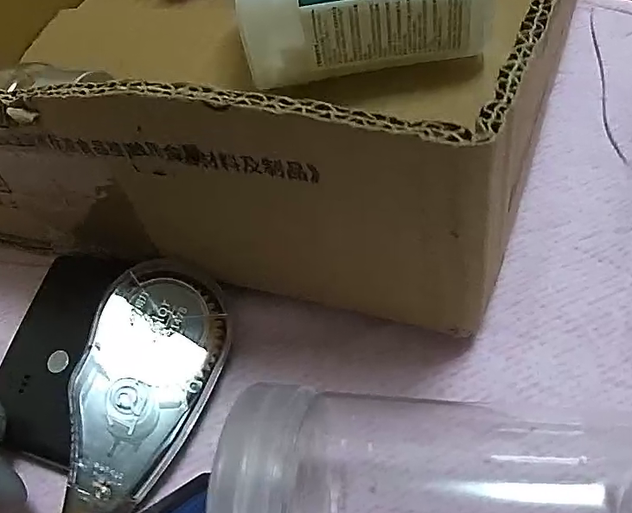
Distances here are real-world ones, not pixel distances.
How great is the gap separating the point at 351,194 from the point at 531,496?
0.074 m

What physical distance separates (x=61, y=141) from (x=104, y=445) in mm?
81

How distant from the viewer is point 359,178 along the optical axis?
0.134m

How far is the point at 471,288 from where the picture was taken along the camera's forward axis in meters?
0.154

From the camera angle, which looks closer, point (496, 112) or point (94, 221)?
point (496, 112)

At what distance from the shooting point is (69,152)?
0.167 m

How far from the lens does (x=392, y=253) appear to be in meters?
0.152

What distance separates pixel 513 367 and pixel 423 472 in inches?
2.40

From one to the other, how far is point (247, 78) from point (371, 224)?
122mm

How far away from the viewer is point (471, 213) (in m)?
0.131

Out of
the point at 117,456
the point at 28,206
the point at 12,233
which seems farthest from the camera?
the point at 12,233

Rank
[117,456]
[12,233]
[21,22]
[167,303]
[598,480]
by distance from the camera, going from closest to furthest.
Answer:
1. [598,480]
2. [117,456]
3. [167,303]
4. [12,233]
5. [21,22]

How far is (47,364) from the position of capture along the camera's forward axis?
0.188 m

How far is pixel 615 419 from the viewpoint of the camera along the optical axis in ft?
0.507

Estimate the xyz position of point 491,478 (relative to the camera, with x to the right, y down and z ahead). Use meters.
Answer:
(0.034, 0.043, 0.117)

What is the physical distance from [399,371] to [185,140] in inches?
3.35

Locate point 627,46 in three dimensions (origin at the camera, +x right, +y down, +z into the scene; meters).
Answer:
(0.131, -0.097, 0.249)

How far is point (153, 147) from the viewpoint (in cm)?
15.2

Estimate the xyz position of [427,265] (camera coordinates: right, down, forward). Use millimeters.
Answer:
(26, 2, 151)

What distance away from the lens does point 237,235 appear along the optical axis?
0.561 ft

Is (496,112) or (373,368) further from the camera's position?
(373,368)

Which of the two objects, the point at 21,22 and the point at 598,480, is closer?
the point at 598,480
